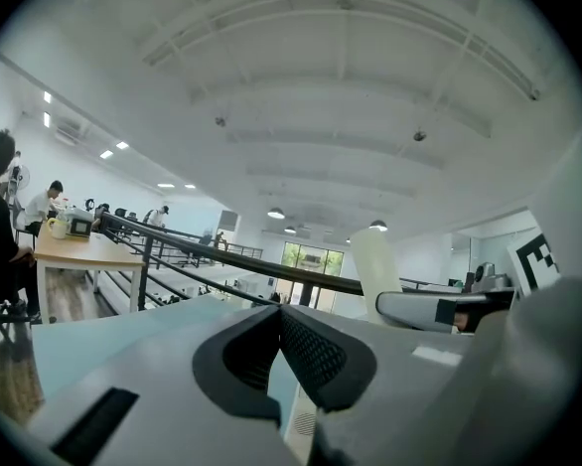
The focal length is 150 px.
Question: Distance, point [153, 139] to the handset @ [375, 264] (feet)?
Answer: roughly 11.5 feet

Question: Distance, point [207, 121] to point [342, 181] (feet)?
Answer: roughly 12.5 feet

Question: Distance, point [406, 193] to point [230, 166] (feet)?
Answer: roughly 17.1 feet

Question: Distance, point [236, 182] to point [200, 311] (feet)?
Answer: roughly 14.9 feet

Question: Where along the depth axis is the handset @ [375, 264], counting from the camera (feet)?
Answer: roughly 0.6 feet

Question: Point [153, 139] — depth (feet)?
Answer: roughly 5.9 feet

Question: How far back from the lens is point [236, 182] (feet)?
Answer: roughly 14.6 feet

